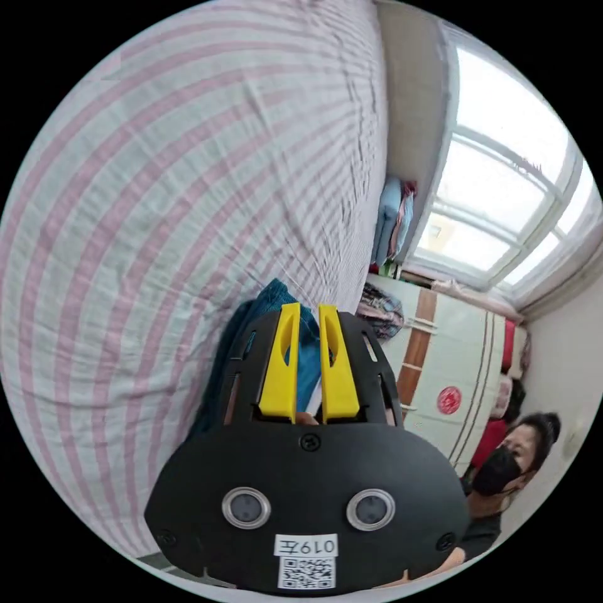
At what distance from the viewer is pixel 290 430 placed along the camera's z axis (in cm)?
5.0

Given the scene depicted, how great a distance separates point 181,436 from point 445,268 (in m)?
3.092

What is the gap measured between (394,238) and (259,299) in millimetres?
1380

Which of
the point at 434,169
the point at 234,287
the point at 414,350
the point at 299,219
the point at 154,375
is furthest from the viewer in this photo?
the point at 414,350

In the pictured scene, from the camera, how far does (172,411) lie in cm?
14.4

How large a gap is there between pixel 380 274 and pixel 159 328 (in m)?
2.513

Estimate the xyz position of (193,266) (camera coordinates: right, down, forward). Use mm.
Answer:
(-102, -35, 140)

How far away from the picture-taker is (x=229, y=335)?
22.0 centimetres

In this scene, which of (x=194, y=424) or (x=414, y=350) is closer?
(x=194, y=424)

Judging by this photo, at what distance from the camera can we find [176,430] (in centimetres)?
15.0

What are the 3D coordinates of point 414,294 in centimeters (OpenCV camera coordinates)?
(142.6, -14.0, 206.7)

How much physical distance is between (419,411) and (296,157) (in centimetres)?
236.2

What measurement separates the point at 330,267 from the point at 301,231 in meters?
0.208

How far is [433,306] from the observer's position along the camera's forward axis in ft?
6.413

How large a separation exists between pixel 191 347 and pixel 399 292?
94.16 inches

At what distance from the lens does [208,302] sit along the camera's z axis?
172mm

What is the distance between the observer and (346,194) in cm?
40.5

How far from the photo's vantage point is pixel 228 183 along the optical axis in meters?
0.133

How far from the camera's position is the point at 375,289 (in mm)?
1994

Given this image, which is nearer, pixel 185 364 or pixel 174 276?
pixel 174 276

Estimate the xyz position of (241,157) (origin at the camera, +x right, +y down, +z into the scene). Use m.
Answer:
(-0.062, -0.143, 0.128)

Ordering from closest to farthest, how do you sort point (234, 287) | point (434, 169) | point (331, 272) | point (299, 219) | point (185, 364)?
point (185, 364), point (234, 287), point (299, 219), point (331, 272), point (434, 169)

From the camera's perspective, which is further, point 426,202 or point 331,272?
point 426,202
